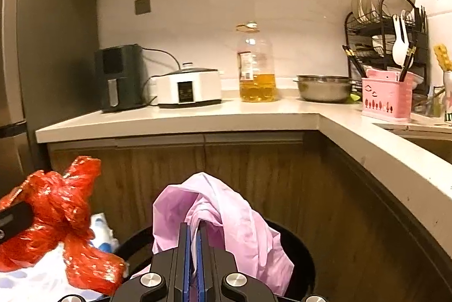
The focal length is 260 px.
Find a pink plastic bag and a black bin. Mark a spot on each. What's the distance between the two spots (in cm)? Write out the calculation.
Pink plastic bag: at (237, 232), depth: about 12.3 cm
Black bin: at (300, 257), depth: about 25.6 cm
Gap across the image: about 12.1 cm
Depth gap = 25.6 - 12.3 = 13.3 cm
Total distance = sqrt(gap across the image^2 + depth gap^2) = sqrt(12.1^2 + 13.3^2) = 18.0 cm
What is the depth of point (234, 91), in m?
1.174
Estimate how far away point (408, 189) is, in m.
0.218
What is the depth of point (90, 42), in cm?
114.8
